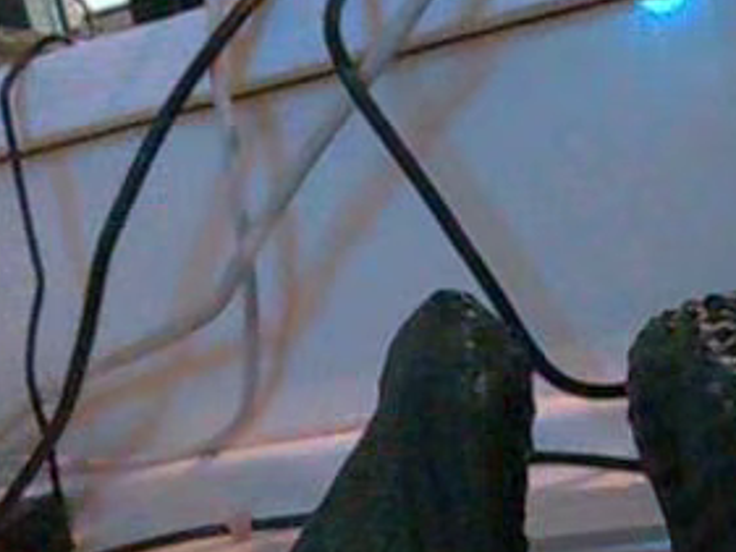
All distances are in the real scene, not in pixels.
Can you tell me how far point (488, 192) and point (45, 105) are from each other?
203mm

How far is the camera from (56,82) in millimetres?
480

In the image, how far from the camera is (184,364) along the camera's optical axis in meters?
0.498

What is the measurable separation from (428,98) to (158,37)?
0.117 metres

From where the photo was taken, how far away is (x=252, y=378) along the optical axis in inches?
19.30

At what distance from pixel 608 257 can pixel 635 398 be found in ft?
1.044

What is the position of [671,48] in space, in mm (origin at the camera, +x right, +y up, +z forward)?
(115, 87, 389)

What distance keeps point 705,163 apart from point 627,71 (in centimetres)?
4.7

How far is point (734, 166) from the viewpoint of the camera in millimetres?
385

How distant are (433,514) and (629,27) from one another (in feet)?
1.167

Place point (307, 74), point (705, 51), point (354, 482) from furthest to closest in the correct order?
point (307, 74), point (705, 51), point (354, 482)

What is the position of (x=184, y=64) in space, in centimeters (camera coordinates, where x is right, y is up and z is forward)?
(-7.6, 8.9, 45.1)

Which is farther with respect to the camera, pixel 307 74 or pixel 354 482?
pixel 307 74

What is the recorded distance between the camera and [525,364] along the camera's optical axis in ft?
0.319

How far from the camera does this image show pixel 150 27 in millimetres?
456

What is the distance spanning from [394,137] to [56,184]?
0.207 m

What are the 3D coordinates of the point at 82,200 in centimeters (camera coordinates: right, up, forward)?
(-12.8, 3.5, 49.7)

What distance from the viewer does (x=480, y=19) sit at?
410 millimetres

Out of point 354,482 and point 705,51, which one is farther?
point 705,51

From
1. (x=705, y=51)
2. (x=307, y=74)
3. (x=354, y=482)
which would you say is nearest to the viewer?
(x=354, y=482)

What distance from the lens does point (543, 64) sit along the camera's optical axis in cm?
41.0

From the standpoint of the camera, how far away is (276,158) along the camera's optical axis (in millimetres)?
443
